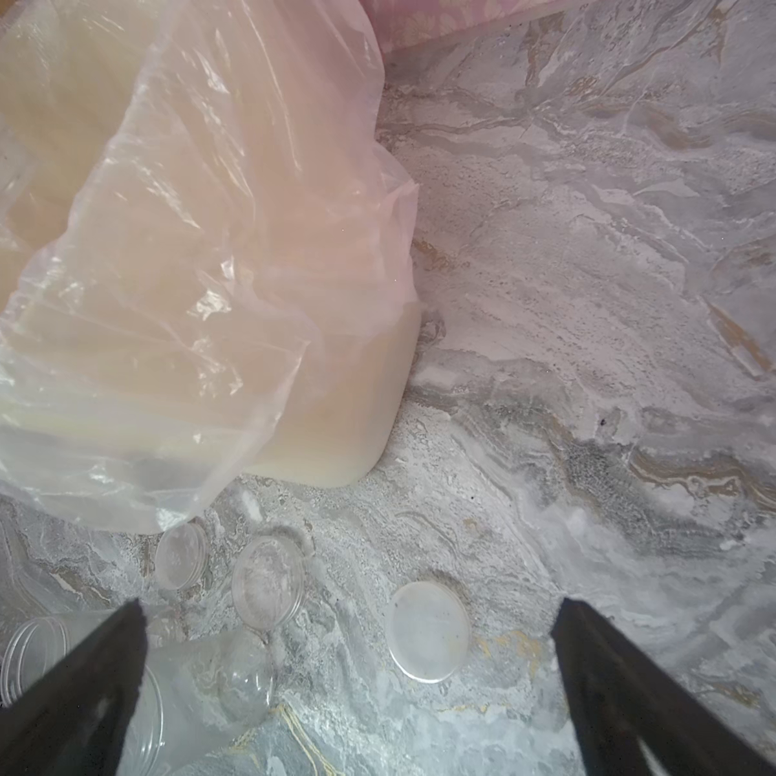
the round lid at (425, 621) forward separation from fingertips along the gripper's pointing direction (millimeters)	132
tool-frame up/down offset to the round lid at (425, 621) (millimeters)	down 177
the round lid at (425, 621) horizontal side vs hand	right
